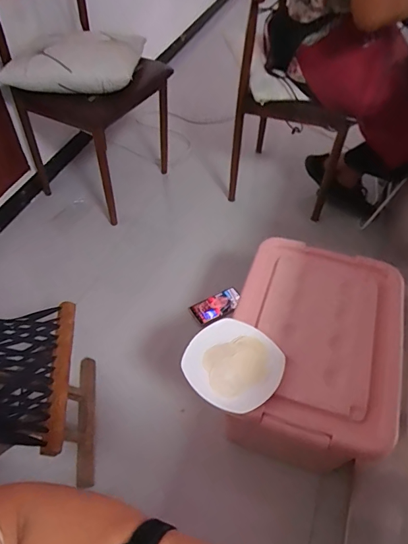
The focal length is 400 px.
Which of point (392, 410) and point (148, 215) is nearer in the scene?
point (392, 410)

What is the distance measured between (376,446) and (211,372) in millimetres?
311

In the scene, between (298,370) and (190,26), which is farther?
(190,26)

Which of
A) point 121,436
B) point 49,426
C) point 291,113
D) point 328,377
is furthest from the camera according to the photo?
point 291,113

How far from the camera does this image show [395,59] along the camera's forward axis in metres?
1.035

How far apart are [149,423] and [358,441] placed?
522 mm

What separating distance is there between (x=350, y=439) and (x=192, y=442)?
16.87 inches

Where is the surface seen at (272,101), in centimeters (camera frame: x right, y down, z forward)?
(18.2, -45.3, 109.0)

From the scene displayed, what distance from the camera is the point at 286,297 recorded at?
0.899 meters

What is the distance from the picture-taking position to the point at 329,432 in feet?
2.356

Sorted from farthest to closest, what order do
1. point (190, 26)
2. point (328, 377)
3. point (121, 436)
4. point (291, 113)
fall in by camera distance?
1. point (190, 26)
2. point (291, 113)
3. point (121, 436)
4. point (328, 377)

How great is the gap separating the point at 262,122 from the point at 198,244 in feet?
1.664

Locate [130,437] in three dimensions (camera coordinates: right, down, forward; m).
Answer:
(-0.188, 0.421, 1.002)

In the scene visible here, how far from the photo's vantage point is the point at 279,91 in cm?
107.0

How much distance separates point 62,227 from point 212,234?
1.934ft

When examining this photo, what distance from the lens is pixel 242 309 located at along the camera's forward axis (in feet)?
2.861

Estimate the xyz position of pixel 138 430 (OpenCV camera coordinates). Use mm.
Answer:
(-169, 405, 1010)

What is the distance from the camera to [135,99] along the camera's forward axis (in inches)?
49.71

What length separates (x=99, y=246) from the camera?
61.08 inches

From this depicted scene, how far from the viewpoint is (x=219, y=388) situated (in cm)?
73.8

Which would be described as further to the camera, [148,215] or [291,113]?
[148,215]

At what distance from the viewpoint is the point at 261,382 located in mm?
744

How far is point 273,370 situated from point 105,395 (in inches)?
19.93
